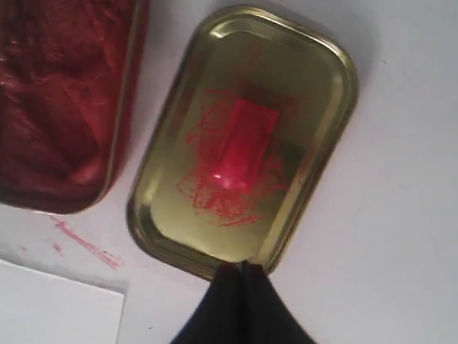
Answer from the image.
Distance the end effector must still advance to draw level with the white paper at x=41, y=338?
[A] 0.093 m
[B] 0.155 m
A
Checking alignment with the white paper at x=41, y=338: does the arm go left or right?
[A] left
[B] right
A
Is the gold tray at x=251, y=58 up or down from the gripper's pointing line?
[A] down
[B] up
B
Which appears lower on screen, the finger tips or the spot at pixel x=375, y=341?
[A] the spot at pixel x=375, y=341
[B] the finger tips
A
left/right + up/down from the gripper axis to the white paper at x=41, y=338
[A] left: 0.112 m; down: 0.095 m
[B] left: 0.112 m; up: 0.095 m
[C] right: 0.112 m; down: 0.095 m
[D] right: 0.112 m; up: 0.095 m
A
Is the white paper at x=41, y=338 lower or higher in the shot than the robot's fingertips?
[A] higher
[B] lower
B
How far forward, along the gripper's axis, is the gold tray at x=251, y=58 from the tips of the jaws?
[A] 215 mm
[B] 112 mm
B
